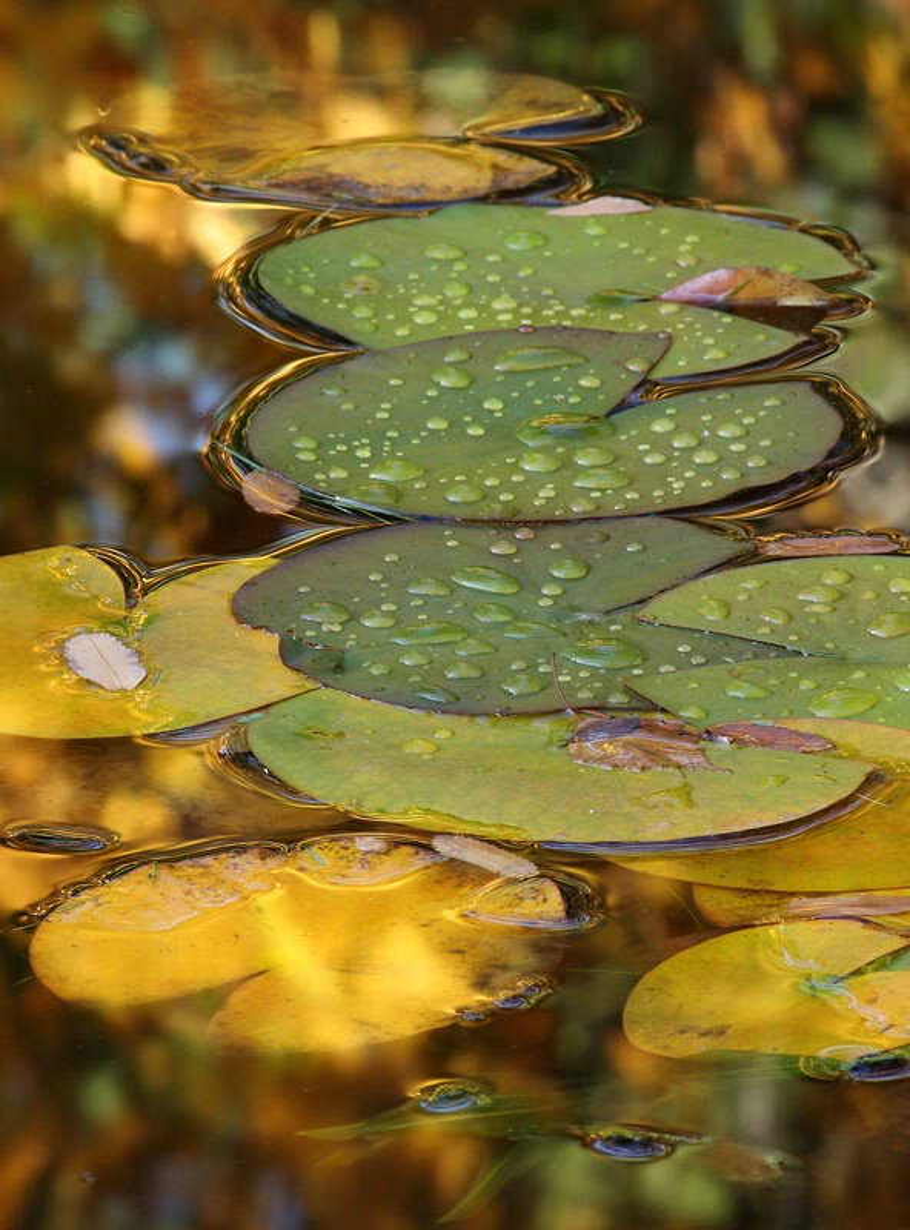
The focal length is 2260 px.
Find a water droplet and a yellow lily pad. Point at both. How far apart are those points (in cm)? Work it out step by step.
Water droplet: pixel (537, 359), depth ~ 77.1 cm
Yellow lily pad: pixel (306, 938), depth ~ 54.3 cm
Offset in the image plane ~ 17.7 cm
Depth offset = 77.1 - 54.3 = 22.8 cm
Distance = sqrt(offset in the image plane**2 + depth offset**2) = sqrt(17.7**2 + 22.8**2) = 28.9 cm
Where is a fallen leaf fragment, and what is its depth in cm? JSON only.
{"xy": [105, 661], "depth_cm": 62.7}
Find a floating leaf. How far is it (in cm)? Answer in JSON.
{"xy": [535, 431], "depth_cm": 72.9}
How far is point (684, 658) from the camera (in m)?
0.621
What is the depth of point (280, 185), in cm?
95.3
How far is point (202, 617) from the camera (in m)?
0.643
